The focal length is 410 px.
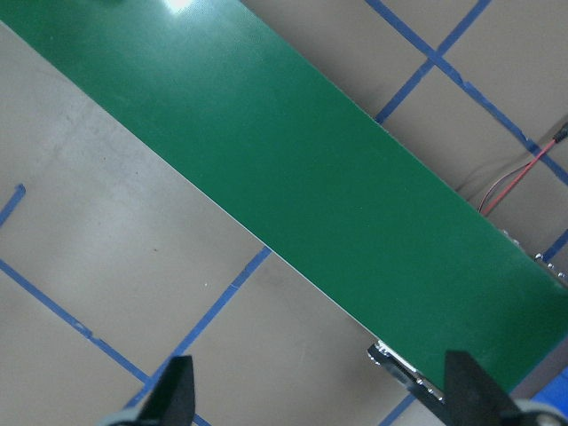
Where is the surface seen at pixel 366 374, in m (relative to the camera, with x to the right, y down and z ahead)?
(0.093, 0.185, 0.473)

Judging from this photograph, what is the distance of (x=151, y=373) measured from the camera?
1.578 ft

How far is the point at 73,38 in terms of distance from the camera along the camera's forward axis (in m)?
0.361

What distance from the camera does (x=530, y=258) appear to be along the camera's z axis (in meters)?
0.376

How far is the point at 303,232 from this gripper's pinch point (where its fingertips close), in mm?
222

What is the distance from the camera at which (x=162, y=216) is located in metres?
0.455

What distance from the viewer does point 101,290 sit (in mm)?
469

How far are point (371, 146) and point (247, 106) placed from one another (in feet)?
0.380

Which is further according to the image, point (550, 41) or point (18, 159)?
point (18, 159)

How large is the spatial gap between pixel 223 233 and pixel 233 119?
0.458 ft

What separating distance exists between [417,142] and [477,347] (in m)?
0.211

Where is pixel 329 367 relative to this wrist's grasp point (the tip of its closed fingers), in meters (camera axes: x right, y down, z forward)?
(0.038, 0.120, 0.313)

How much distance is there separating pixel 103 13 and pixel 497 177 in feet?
1.359

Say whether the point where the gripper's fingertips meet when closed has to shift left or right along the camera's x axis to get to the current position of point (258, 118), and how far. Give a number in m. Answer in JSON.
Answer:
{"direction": "left", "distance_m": 0.036}

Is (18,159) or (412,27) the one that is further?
(18,159)

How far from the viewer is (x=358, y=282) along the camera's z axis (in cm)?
38.4

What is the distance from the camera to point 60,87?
437 millimetres

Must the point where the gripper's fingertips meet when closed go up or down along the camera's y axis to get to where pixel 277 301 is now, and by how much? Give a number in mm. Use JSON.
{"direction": "down", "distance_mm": 42}

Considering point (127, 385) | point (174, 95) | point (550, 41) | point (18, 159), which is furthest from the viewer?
point (127, 385)

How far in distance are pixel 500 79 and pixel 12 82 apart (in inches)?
20.21

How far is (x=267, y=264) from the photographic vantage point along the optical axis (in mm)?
459

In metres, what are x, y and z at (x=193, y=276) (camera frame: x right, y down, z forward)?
(-0.104, 0.071, 0.463)

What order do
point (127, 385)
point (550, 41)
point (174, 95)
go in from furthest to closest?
1. point (127, 385)
2. point (550, 41)
3. point (174, 95)

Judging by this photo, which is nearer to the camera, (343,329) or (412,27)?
(412,27)

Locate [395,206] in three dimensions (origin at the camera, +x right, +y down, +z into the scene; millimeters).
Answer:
(99, -6, 373)

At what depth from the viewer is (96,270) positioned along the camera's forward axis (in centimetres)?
46.6

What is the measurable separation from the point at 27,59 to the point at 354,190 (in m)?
0.370
